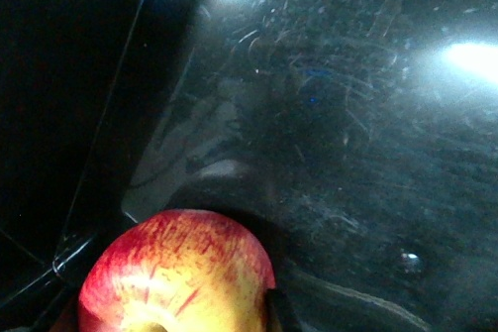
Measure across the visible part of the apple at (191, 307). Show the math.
Actual size ≈ 6.7 cm
Opposite edges: (79, 307), (265, 307)
Size in the image = 265 − 79 = 186 px
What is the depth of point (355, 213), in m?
0.159
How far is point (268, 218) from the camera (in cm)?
17.2
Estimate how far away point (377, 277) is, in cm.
16.4
